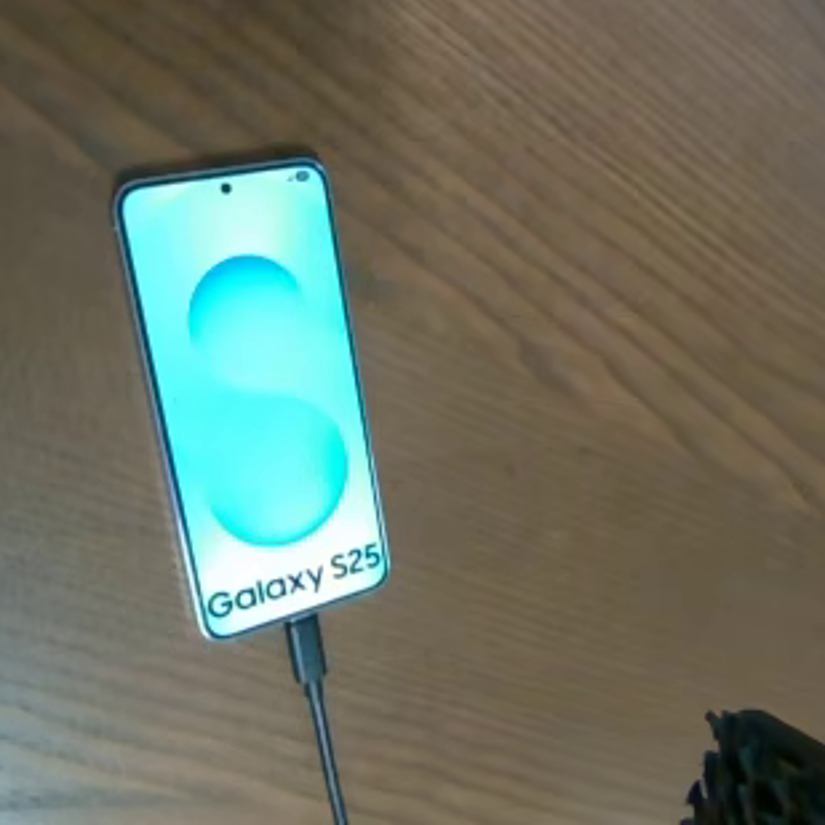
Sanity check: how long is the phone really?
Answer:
144 mm
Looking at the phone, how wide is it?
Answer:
69 mm
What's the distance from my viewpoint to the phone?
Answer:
267 mm
